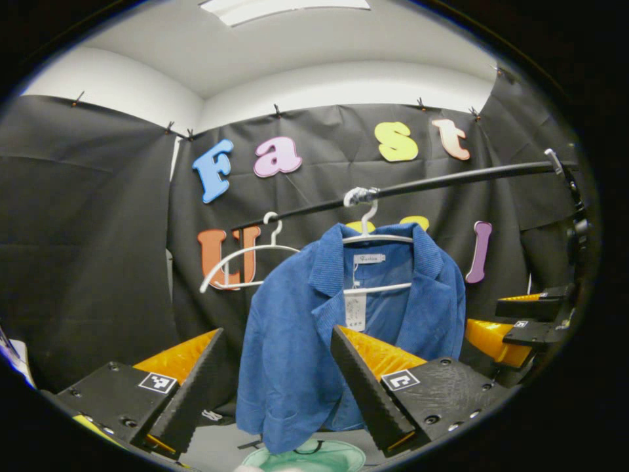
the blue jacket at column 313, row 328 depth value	0.286 metres
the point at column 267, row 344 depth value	0.285 metres
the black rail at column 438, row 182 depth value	0.268 metres
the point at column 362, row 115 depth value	0.843 metres
